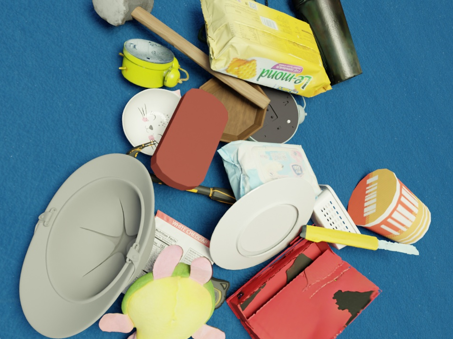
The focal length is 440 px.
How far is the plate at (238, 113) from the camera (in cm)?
77.3
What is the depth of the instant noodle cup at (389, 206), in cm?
87.4
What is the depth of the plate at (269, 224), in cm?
74.1
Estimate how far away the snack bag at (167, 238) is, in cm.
72.8
